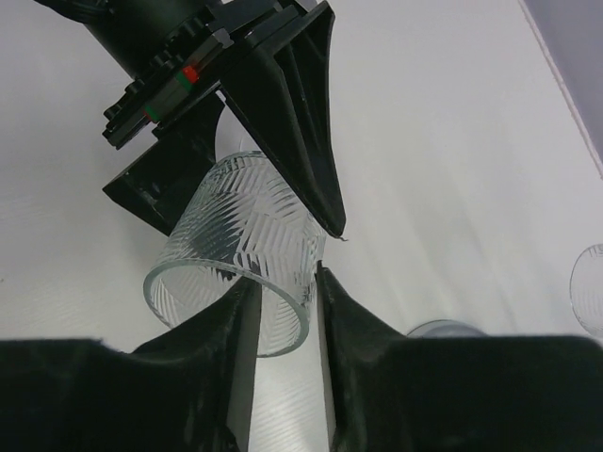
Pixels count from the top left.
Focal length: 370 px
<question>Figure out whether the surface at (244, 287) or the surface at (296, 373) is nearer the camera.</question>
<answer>surface at (244, 287)</answer>
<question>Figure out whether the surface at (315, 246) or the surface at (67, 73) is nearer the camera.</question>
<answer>surface at (315, 246)</answer>
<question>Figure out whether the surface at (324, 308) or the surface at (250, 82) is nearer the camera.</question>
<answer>surface at (324, 308)</answer>
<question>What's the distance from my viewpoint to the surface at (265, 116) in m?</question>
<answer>0.143</answer>
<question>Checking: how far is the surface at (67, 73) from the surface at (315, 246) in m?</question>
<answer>0.284</answer>
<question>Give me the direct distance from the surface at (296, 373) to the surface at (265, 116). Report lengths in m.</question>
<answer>0.241</answer>
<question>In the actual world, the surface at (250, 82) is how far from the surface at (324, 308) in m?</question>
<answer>0.089</answer>
